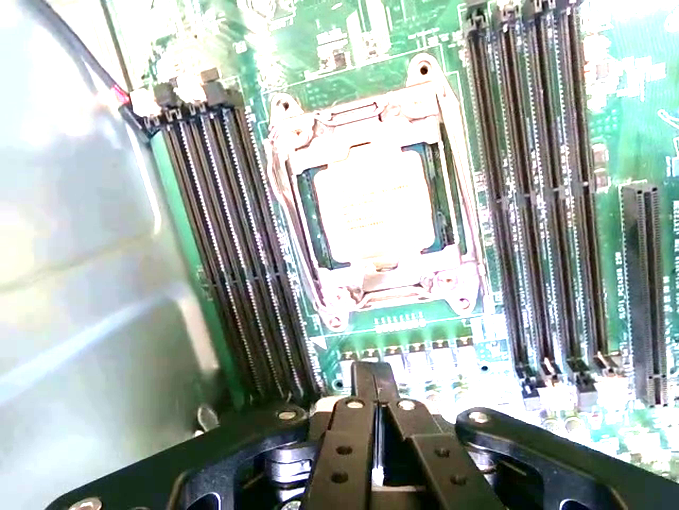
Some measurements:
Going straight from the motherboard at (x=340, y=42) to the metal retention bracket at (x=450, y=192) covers 7.1 centimeters.
